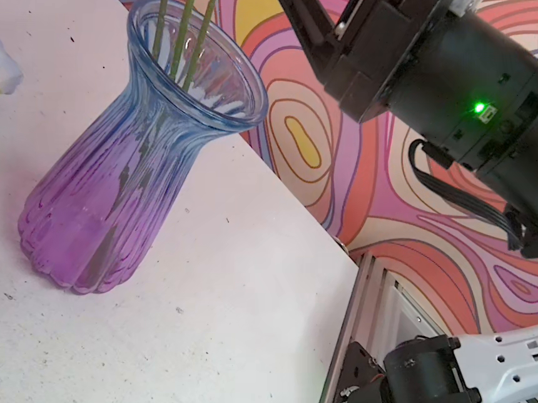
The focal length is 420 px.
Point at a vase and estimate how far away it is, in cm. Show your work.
Pixel: (99, 206)
Edge pixels: (73, 291), (217, 26)
Apparent size = sqrt((217 - 73)**2 + (291 - 26)**2) = 302 px
True size ~ 22.7 cm
Depth = focal length * true size / apparent size = 420 * 22.7 / 302 = 31.6 cm
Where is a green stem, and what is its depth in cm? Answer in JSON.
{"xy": [182, 40], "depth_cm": 26.8}
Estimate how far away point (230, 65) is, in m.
0.298
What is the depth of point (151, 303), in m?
0.404
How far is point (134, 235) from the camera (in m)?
0.322
